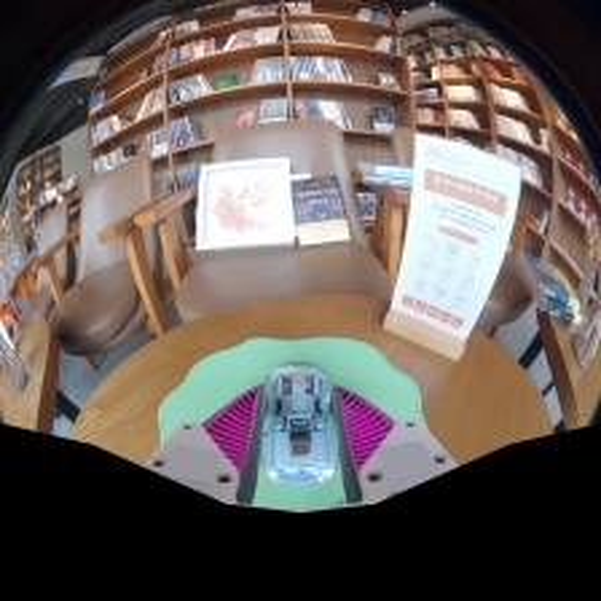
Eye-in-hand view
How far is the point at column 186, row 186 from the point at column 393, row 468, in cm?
That's roughly 184 cm.
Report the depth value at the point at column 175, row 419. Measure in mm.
I'd say 185 mm.
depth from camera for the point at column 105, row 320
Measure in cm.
It's 46 cm away.
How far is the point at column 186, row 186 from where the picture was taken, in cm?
Roughly 142 cm from the viewpoint.
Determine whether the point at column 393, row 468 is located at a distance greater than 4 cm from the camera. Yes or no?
Yes
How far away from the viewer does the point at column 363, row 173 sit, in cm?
Roughly 51 cm from the viewpoint.
